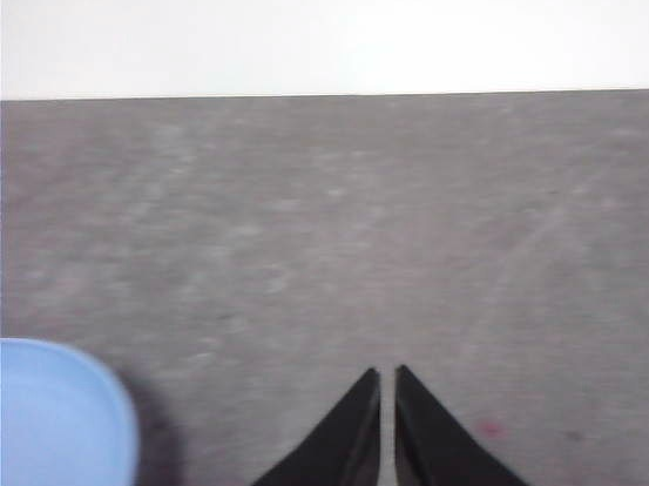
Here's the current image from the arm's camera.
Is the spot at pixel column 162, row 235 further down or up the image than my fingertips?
Up.
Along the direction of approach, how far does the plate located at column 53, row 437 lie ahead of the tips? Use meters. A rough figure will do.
0.09 m.
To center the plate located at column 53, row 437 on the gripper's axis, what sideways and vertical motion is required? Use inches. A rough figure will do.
Left: 6 in, down: 4 in.
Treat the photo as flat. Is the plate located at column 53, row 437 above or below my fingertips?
Below.
